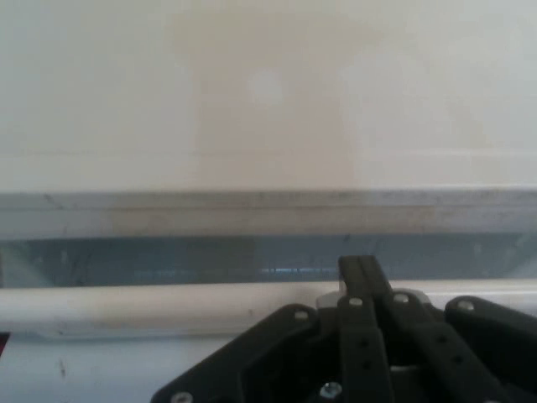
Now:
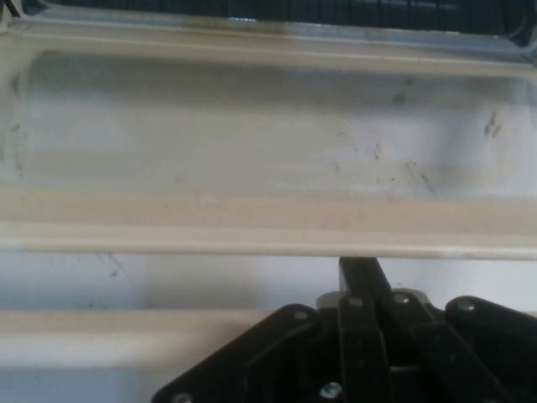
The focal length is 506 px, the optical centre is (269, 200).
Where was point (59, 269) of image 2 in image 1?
out of view
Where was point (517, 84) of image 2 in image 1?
hidden
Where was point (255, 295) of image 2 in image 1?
out of view
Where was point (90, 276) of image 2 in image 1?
out of view
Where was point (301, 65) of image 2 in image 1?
hidden
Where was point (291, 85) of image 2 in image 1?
hidden
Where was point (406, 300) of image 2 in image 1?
on the gripper
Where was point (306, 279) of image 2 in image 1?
out of view
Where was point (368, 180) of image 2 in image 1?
out of view
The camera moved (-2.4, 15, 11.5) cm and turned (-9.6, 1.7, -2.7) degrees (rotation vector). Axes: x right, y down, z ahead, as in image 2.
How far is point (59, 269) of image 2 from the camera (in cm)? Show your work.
Same point in image 1: out of view, so can't triangulate
Estimated depth ≈ 34.5 cm
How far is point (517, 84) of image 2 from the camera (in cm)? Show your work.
Same point in image 1: hidden, so can't triangulate
Estimated depth ≈ 42.7 cm
